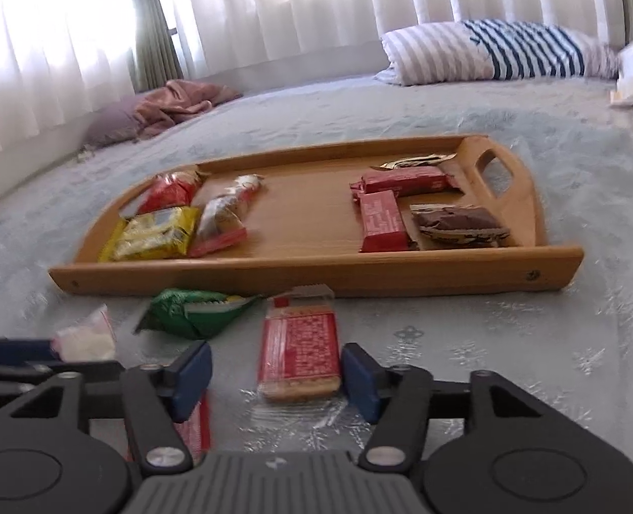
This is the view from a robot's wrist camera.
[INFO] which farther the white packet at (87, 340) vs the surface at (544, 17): The surface at (544, 17)
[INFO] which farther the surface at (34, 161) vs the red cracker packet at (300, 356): The surface at (34, 161)
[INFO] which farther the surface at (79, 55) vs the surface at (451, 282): The surface at (79, 55)
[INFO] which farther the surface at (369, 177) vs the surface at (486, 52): The surface at (486, 52)
